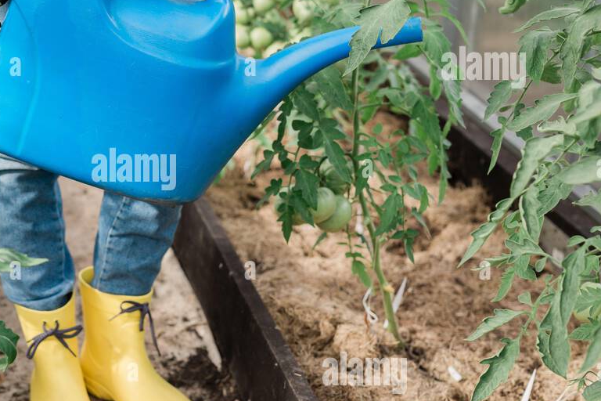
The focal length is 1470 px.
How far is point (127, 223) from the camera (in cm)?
211.0
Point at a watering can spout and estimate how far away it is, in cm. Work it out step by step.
Location: (314, 60)
Edge pixels: (249, 84), (418, 21)
Size in the image = √((418 − 249)² + (84 − 21)²) = 180 px
True size ≈ 21.7 cm
Depth = focal length × true size ÷ size in the image = 1470 × 21.7 ÷ 180 = 177.2 cm
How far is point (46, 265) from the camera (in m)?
2.12
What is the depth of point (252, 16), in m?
2.67
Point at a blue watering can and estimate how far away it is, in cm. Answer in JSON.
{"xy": [126, 67], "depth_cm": 173.7}
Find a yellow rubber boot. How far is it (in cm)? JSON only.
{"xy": [129, 363], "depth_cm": 219.3}
